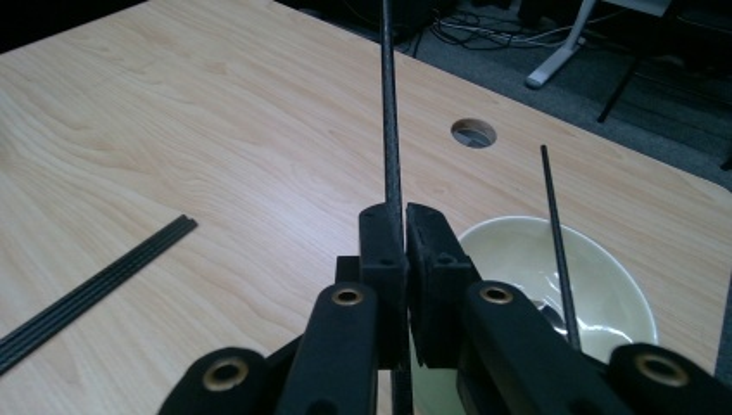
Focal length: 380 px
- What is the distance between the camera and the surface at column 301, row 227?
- Roughly 32.7 centimeters from the viewpoint.
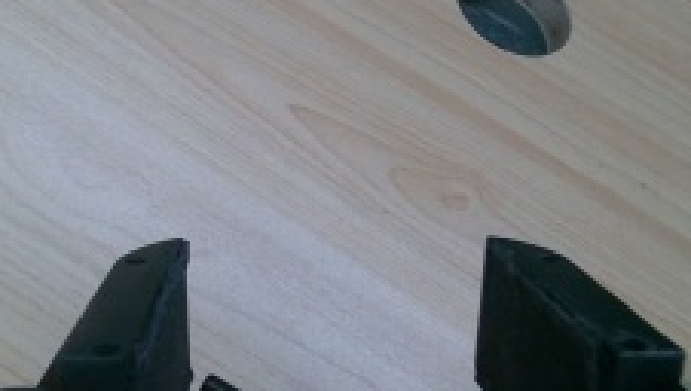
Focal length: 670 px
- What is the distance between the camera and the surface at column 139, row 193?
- Roughly 19.2 centimeters from the viewpoint.
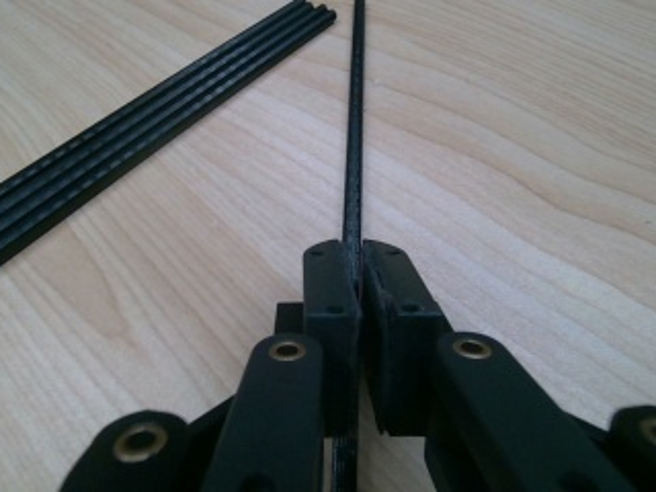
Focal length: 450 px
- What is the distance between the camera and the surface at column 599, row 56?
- Roughly 15.9 centimeters from the viewpoint.
